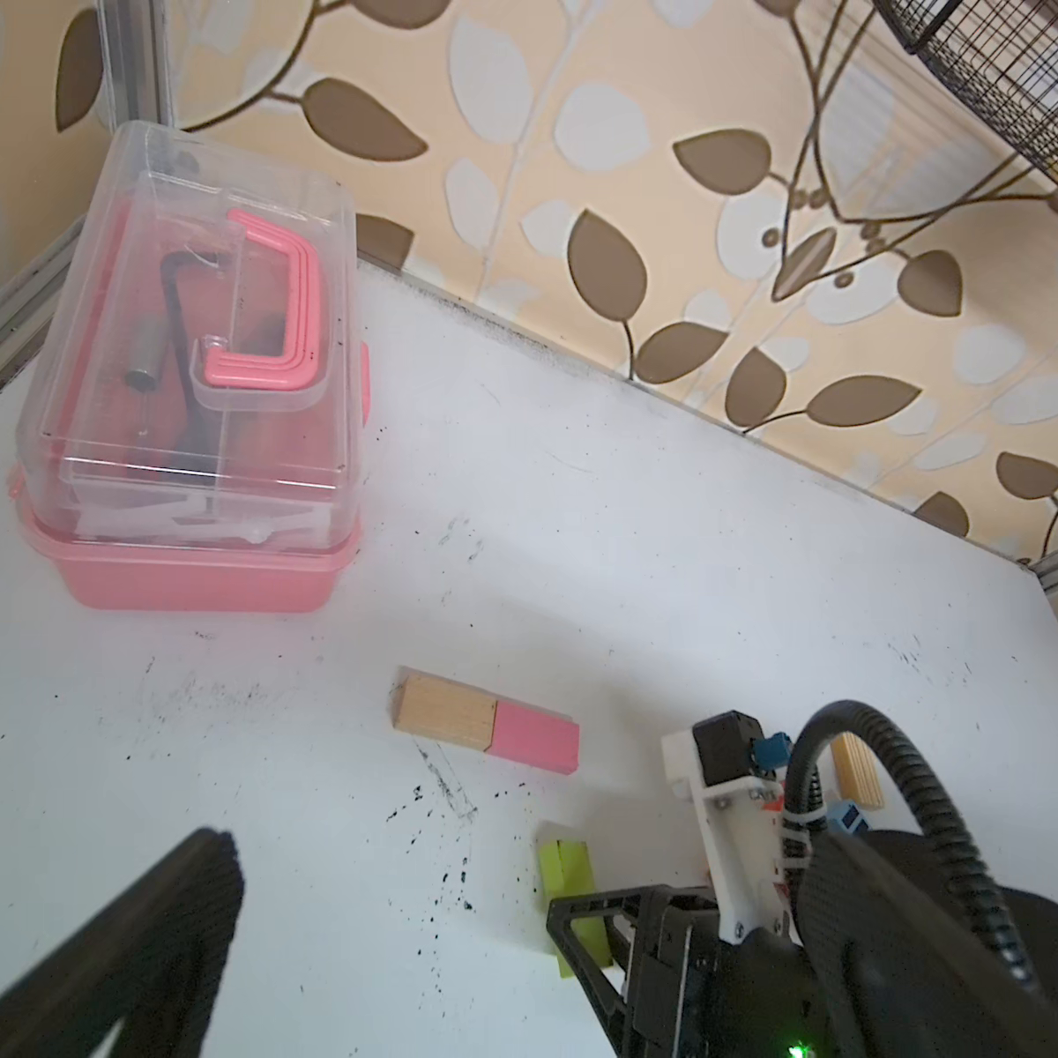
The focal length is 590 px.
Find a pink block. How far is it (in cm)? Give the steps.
Pixel: (538, 736)
Edge pixels: (493, 726), (579, 748)
Apparent span = √((579 - 493)² + (748 - 726)²) = 89 px
True span ≈ 5.9 cm
Depth = focal length × true span / apparent span = 590 × 5.9 / 89 = 39.1 cm
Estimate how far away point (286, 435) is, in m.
0.30
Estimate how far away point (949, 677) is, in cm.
60.7
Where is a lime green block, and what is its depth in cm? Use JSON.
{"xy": [567, 872], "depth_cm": 34.5}
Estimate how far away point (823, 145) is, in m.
0.50
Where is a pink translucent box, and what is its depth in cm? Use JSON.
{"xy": [197, 406], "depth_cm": 28.9}
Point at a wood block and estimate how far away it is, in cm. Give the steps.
Pixel: (443, 711)
Edge pixels: (400, 698), (494, 725)
Apparent span = √((494 - 400)² + (725 - 698)²) = 98 px
True span ≈ 6.0 cm
Depth = focal length × true span / apparent span = 590 × 6.0 / 98 = 36.1 cm
